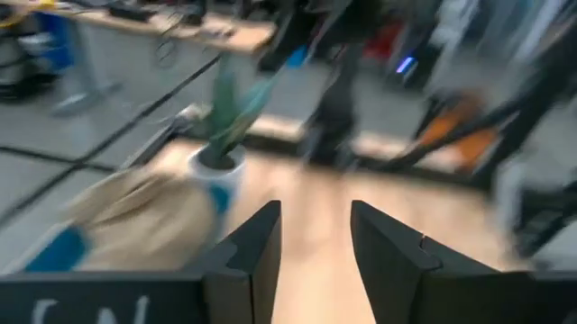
- Tell me the distance from the camera to the surface at [469, 124]. Give it in millimeters. Digits only.
= 598
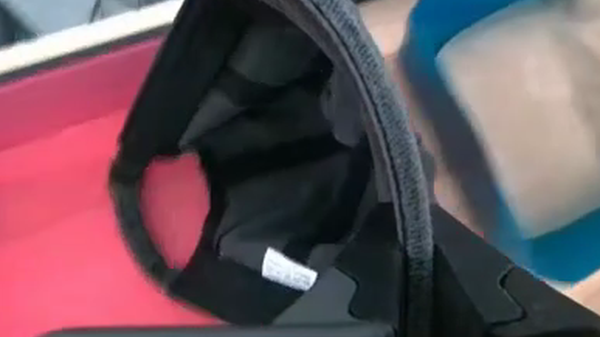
- Tell me the distance from the camera to the surface at [461, 202]. Give it in millimeters. Digits only.
= 319
